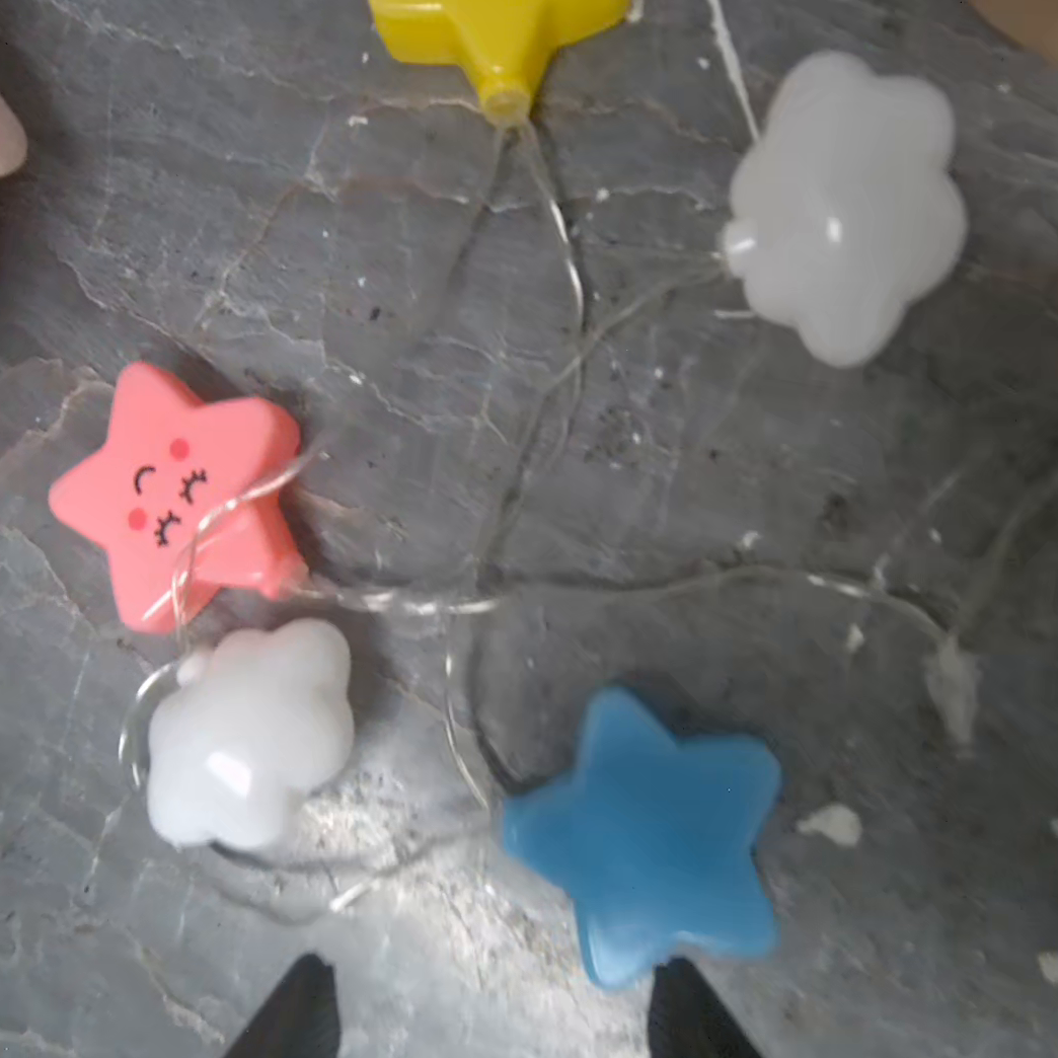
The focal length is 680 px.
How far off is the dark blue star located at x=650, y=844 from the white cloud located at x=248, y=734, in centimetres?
8.5
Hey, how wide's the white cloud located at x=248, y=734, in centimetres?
4.4
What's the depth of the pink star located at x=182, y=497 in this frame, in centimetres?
15.2
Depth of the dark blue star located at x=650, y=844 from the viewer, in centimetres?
13.9
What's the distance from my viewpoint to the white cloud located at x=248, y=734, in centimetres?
14.1
